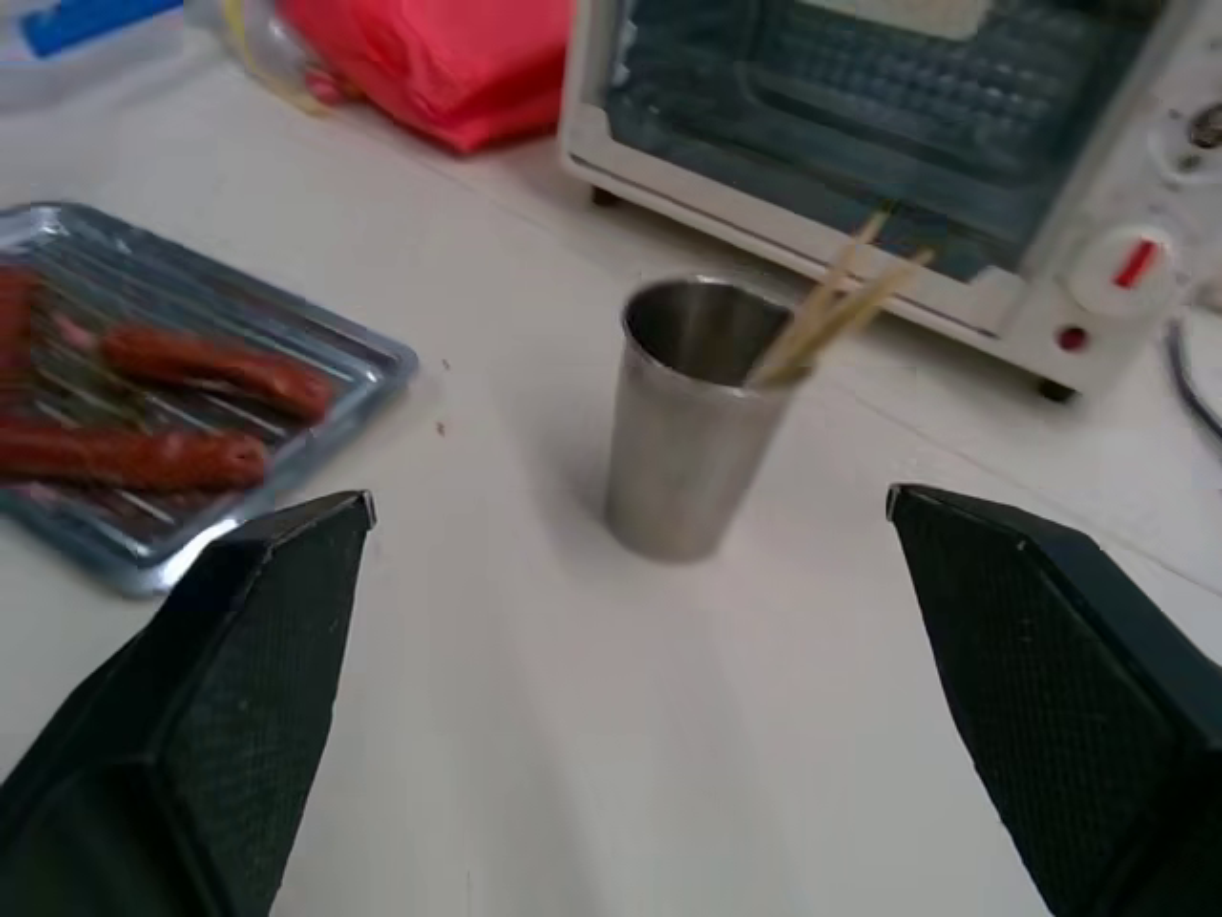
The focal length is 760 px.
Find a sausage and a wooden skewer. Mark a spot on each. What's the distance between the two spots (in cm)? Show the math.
Sausage: at (149, 354), depth ~ 28.8 cm
Wooden skewer: at (812, 314), depth ~ 22.4 cm
Difference in the image plane ~ 23.6 cm
Depth difference = 28.8 - 22.4 = 6.4 cm
Distance = sqrt(difference in the image plane**2 + depth difference**2) = sqrt(23.6**2 + 6.4**2) = 24.5 cm
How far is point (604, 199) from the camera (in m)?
0.484
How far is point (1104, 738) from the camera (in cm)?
6.2
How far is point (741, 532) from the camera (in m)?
0.295
